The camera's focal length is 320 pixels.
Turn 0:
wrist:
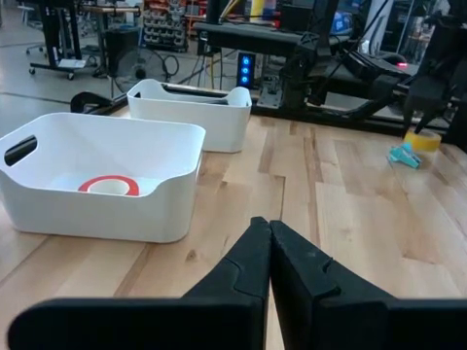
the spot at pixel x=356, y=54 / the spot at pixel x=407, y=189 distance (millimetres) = 664
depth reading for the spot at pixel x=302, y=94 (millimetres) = 680
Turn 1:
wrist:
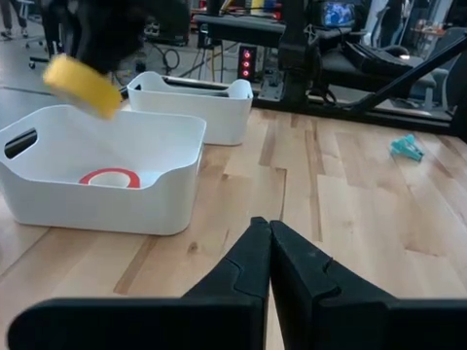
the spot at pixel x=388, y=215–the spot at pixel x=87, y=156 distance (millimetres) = 378
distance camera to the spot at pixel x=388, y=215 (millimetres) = 376
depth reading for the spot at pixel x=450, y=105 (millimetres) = 695
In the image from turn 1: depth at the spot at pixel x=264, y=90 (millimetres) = 714
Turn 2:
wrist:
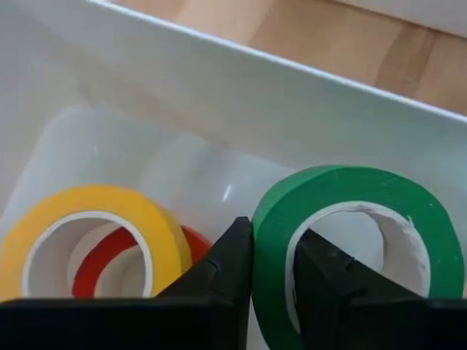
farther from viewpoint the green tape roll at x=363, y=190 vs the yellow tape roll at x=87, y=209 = yellow tape roll
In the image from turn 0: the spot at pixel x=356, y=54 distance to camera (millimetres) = 978
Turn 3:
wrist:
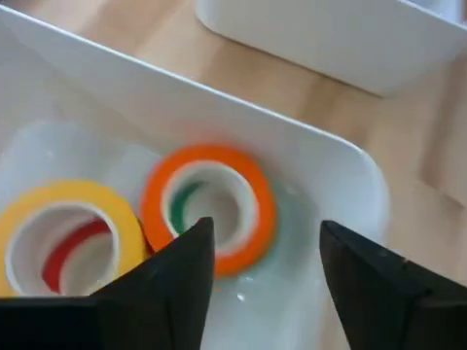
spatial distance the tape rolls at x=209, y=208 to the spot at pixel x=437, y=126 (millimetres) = 235
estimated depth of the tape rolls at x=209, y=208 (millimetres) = 183
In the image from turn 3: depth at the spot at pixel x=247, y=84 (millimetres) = 246
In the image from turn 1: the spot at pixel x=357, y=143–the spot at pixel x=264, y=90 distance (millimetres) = 250
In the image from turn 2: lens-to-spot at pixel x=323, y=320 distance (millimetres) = 67
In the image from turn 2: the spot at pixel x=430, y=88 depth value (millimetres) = 187
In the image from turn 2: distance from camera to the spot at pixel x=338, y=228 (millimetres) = 154
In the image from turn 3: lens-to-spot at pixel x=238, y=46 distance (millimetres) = 257
